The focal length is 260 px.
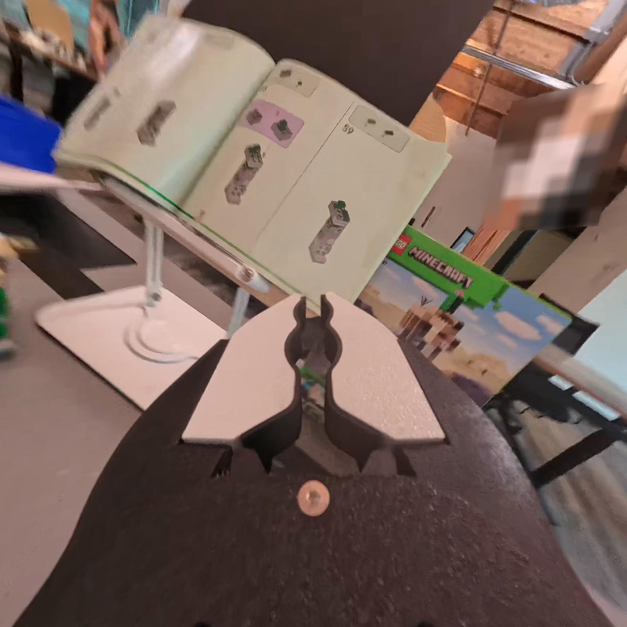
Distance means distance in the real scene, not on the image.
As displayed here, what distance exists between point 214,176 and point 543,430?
3.453m

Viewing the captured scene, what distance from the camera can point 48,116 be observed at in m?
2.884

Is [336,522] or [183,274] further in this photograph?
[183,274]

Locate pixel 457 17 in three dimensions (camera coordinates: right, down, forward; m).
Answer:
(0.129, -0.266, 0.237)

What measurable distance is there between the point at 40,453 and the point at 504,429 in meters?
2.726

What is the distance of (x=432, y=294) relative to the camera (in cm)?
27.7

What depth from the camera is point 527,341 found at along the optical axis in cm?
25.9

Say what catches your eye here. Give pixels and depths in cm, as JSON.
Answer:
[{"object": "green Lego box", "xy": [475, 322], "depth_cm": 27.0}, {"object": "open instruction booklet", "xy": [271, 176], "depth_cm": 23.2}]

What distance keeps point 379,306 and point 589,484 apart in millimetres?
3054

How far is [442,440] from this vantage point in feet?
0.208

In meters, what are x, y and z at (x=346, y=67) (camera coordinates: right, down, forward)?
(0.031, -0.227, 0.243)

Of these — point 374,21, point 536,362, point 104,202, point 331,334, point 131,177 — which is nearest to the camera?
point 331,334

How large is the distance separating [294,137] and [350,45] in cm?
10.8

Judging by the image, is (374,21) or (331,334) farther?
(374,21)

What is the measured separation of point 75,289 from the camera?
0.354 meters

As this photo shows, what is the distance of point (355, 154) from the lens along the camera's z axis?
0.228m

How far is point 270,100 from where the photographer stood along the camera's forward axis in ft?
0.785

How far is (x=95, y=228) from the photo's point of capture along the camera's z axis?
0.496 metres
